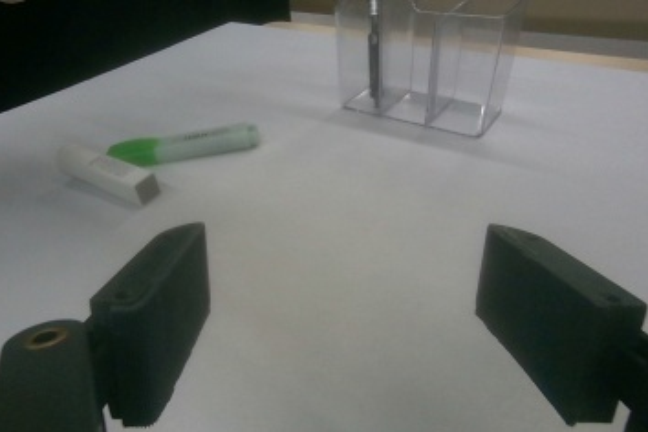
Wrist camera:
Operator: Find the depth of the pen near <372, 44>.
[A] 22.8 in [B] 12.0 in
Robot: B
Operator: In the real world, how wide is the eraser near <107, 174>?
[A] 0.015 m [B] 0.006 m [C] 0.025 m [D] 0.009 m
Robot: C
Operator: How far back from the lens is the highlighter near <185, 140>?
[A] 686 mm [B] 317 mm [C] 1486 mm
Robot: B
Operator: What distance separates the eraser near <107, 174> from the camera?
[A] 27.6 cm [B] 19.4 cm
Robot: A
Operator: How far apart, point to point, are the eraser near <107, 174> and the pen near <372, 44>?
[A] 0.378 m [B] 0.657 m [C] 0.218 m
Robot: C
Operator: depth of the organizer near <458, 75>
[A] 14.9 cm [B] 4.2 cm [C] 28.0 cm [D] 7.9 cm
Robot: C
